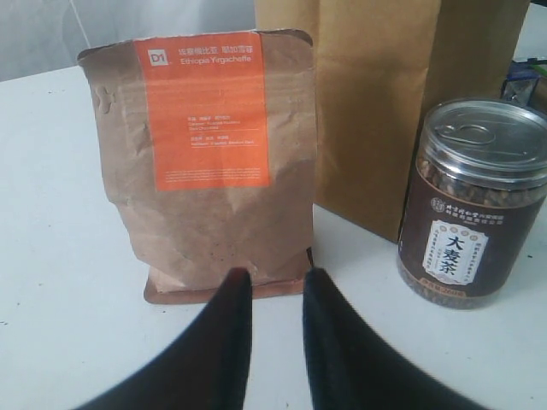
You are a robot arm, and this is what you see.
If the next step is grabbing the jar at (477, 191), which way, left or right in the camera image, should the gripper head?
right
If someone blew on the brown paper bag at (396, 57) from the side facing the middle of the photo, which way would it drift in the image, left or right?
right
